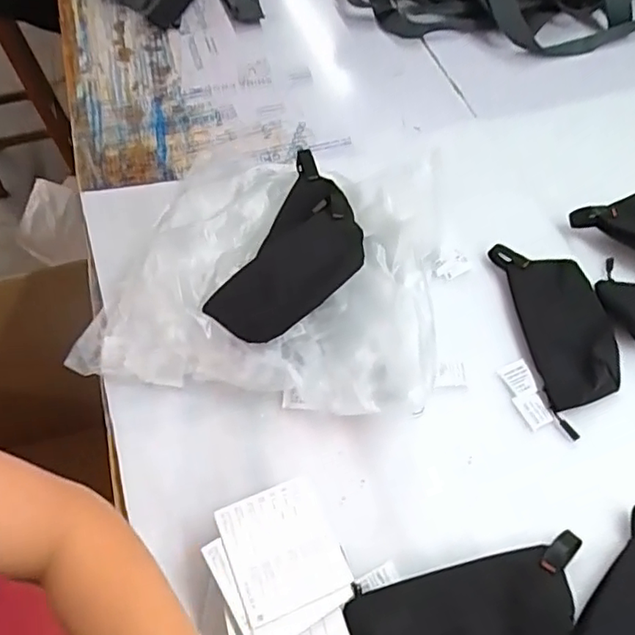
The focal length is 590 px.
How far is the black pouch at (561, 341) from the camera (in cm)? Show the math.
Edges: (501, 244), (568, 410)
Real span ≈ 20.3 cm
Span in the image = √((568 - 501)² + (410 - 244)²) = 179 px
Depth = focal length · real span / span in the image = 590 · 20.3 / 179 = 66.9 cm
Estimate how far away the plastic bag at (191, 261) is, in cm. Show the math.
Edges: (65, 360), (436, 360)
Real span ≈ 43.0 cm
Span in the image = 436 - 65 = 371 px
Depth = focal length · real span / span in the image = 590 · 43.0 / 371 = 68.4 cm
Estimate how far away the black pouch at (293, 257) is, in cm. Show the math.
Edges: (341, 190), (247, 343)
Real span ≈ 20.6 cm
Span in the image = √((341 - 247)² + (343 - 190)²) = 180 px
Depth = focal length · real span / span in the image = 590 · 20.6 / 180 = 67.5 cm
